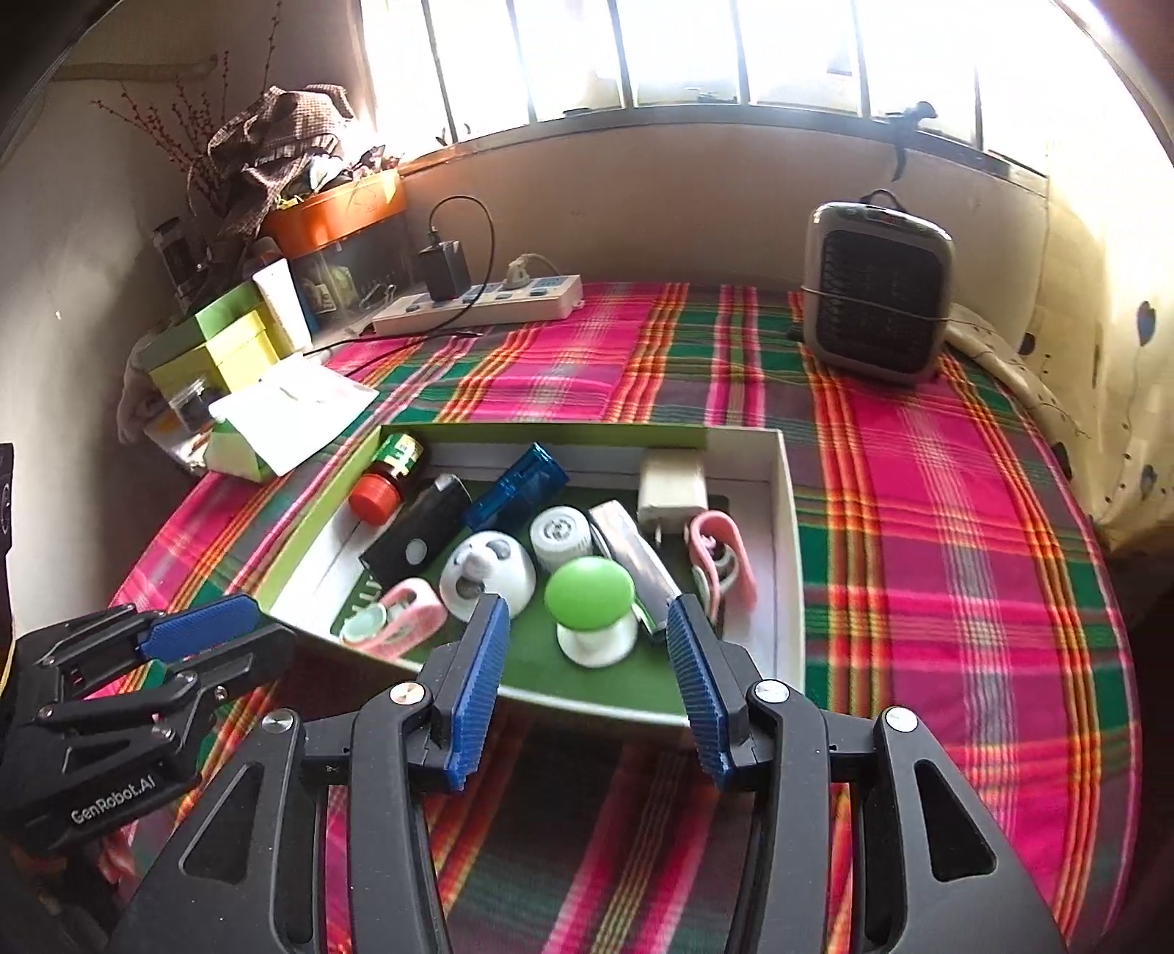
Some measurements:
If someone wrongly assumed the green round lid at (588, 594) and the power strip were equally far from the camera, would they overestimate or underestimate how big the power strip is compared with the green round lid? underestimate
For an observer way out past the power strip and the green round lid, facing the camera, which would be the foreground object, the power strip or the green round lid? the power strip
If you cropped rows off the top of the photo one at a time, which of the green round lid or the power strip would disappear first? the power strip
